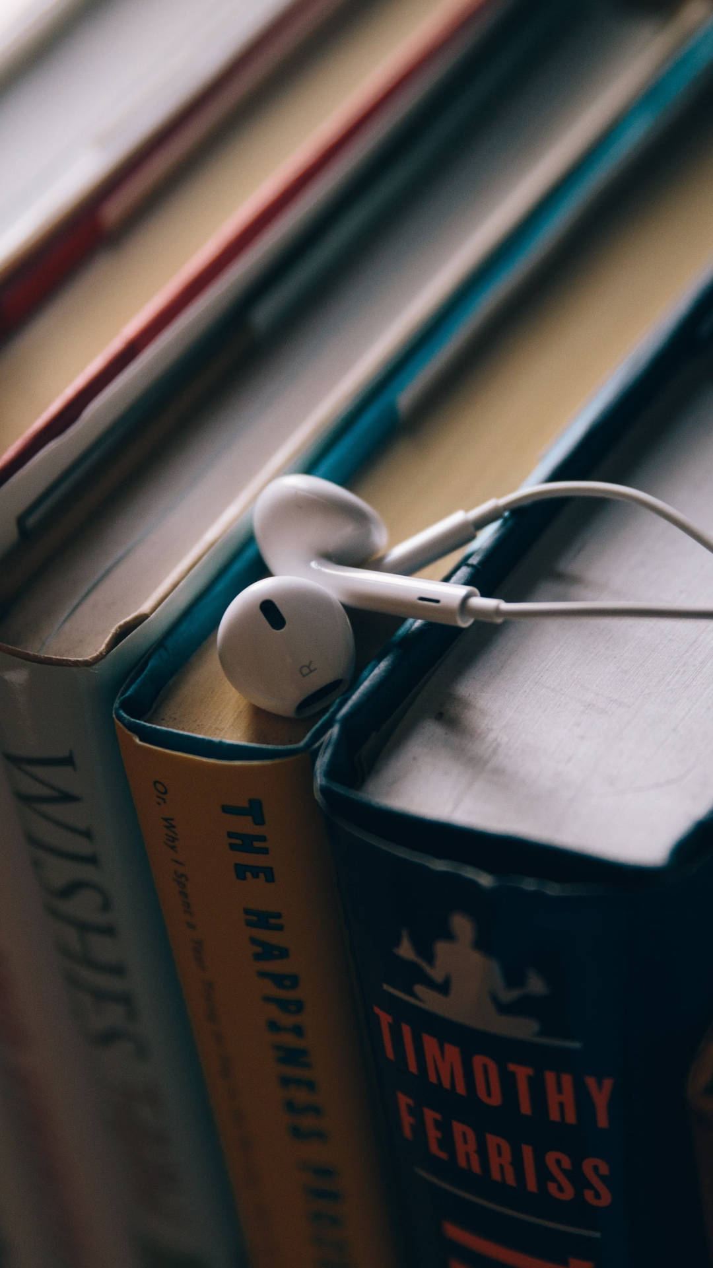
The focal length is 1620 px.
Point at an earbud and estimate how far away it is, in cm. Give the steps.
Position in the image: (287, 646)
Opposite edges: (246, 588), (327, 704)
Apparent size = √((327 - 246)² + (704 - 588)²) = 141 px
Real size ≈ 1.8 cm
Distance = focal length · real size / apparent size = 1620 · 1.8 / 141 = 20.7 cm
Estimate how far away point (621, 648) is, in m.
0.210
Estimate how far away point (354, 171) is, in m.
0.265
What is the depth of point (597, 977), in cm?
18.1
